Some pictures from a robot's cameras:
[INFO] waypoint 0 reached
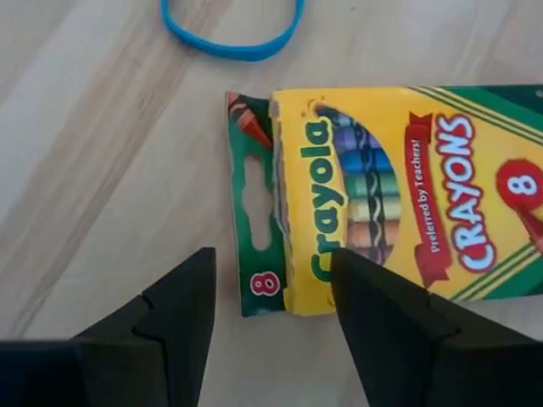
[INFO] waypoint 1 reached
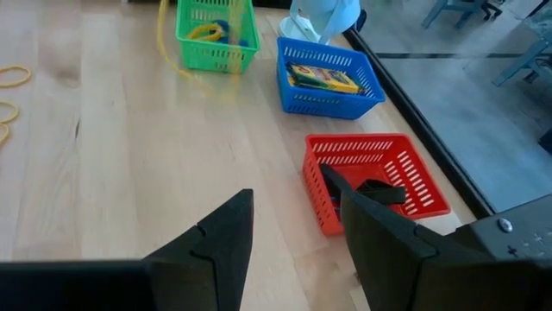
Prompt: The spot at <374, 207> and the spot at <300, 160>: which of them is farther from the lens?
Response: The spot at <300, 160>.

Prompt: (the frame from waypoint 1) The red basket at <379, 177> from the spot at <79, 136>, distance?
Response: 0.374m.

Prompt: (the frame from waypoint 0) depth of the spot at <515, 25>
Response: 0.151m.

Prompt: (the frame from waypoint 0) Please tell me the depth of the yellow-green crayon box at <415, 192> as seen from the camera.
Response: 0.122m.

